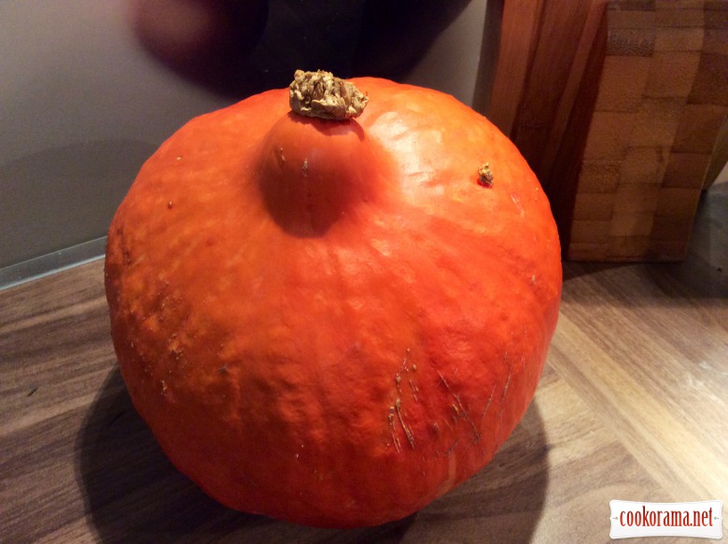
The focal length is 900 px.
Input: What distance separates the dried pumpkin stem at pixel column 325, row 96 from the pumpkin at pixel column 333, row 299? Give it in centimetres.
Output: Looks like 8.2 centimetres.
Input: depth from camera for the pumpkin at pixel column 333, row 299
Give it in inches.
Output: Roughly 14.3 inches from the viewpoint.
